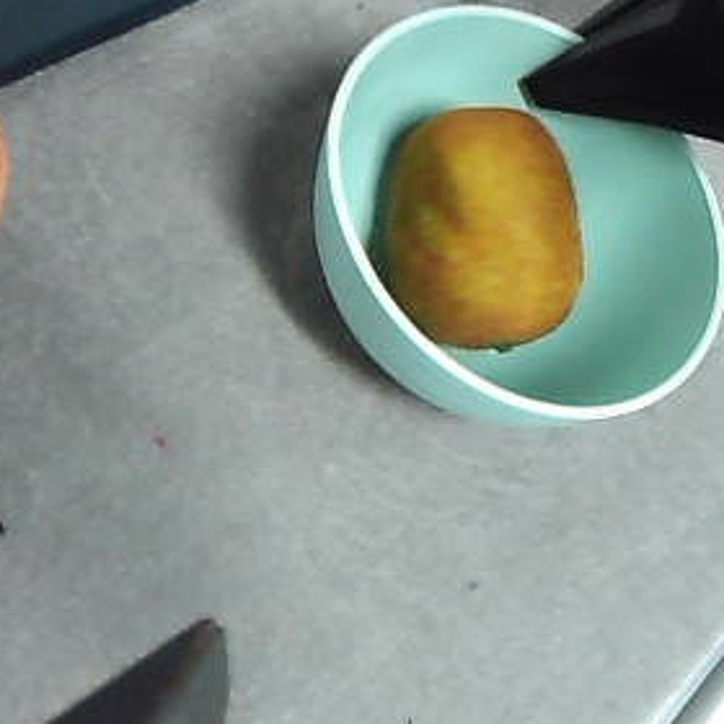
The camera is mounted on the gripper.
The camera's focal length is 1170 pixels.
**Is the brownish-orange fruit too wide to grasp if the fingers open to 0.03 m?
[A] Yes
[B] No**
[A] Yes

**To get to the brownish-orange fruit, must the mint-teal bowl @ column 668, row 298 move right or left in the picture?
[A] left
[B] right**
[A] left

